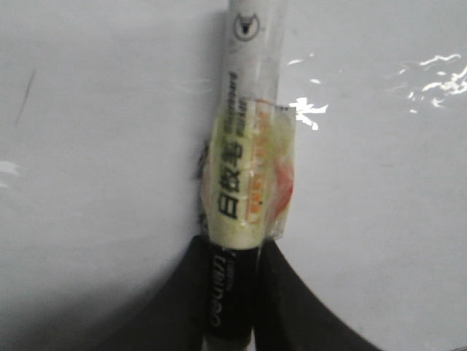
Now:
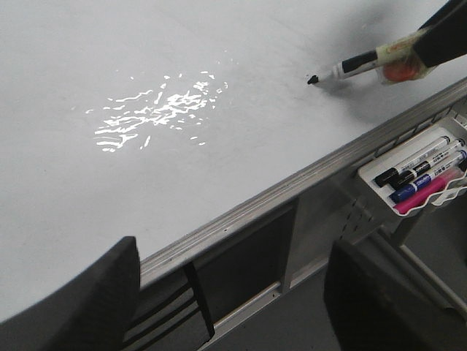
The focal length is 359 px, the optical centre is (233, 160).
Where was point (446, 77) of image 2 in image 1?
out of view
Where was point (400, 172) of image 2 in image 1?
out of view
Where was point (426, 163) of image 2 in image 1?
out of view
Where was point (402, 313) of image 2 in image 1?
on the gripper
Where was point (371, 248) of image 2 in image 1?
out of view
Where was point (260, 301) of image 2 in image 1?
out of view
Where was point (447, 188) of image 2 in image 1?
out of view
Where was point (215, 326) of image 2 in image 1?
out of view
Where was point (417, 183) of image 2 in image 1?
out of view
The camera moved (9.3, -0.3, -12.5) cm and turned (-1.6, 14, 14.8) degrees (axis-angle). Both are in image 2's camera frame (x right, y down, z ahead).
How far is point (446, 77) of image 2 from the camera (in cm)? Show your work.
In image 1: out of view, so can't triangulate
Estimated depth ≈ 38.6 cm
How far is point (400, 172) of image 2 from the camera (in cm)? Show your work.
In image 1: out of view, so can't triangulate
Estimated depth ≈ 50.9 cm
